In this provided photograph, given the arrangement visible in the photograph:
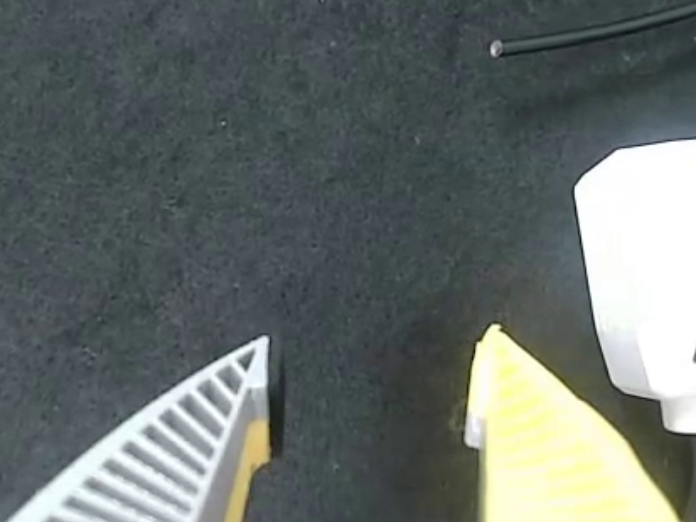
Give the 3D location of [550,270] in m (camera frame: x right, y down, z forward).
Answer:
(0.045, 0.002, 0.173)

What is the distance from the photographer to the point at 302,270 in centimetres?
17.2

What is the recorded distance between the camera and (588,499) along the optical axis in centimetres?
9.4

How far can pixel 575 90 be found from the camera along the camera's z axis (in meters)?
0.18

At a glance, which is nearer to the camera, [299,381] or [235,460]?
[235,460]

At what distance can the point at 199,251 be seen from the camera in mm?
172

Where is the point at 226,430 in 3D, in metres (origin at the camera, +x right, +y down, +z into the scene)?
(-0.017, 0.023, 0.104)

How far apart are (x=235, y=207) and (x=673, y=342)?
94 millimetres

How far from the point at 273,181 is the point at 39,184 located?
54mm

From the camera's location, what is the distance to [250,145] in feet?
0.58

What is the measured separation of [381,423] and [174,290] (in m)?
0.06

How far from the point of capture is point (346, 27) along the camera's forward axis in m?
0.18

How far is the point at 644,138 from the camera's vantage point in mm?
178

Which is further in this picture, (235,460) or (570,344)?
(570,344)

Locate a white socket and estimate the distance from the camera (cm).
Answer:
[656, 271], 14.7 cm

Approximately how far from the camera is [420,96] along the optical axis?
17.8 cm

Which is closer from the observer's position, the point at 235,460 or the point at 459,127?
the point at 235,460

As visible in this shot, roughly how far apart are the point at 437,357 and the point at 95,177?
88mm
